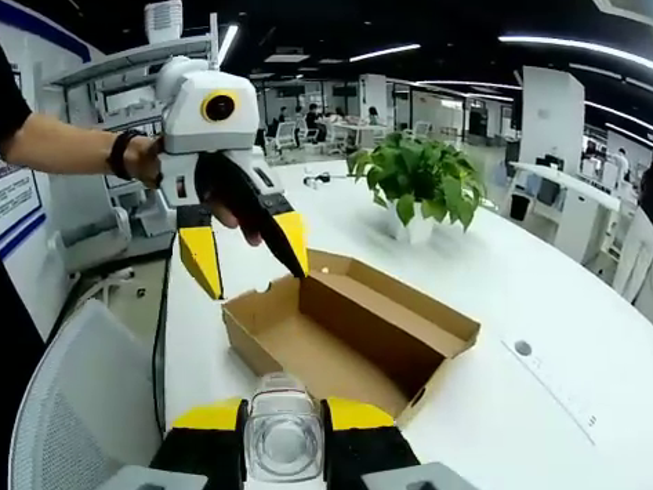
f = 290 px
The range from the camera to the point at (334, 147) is 587 cm.
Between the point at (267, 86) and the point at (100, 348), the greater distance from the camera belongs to the point at (267, 86).
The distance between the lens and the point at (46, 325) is 121 cm.
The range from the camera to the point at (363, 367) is 41 cm.
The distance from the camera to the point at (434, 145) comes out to 68 cm.
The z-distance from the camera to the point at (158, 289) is 185 cm.
